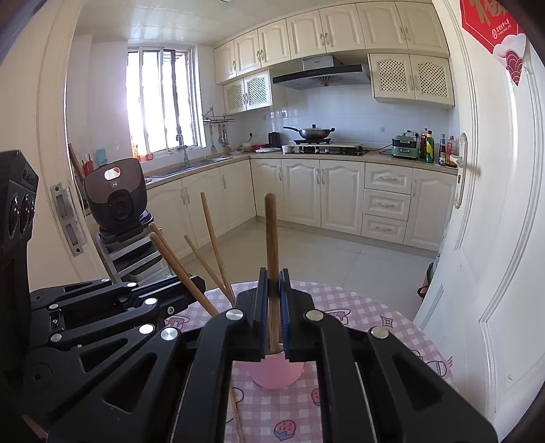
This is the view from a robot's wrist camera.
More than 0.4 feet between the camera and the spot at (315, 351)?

nope

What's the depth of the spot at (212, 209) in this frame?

The spot at (212, 209) is at a depth of 6.1 feet.

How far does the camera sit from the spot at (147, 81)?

Seen from the camera, the spot at (147, 81) lies at a depth of 5.1 feet.

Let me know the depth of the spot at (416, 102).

Relative to the camera, the spot at (416, 102) sits at a depth of 4.2 feet.

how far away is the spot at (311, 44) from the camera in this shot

Seen from the camera, the spot at (311, 44) lies at a depth of 4.5 feet.

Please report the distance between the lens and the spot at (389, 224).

The z-distance from the camera to the spot at (389, 224) is 5.1 feet.

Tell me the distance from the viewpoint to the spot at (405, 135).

In this image, the depth of the spot at (405, 135) is roughly 5.0 feet.

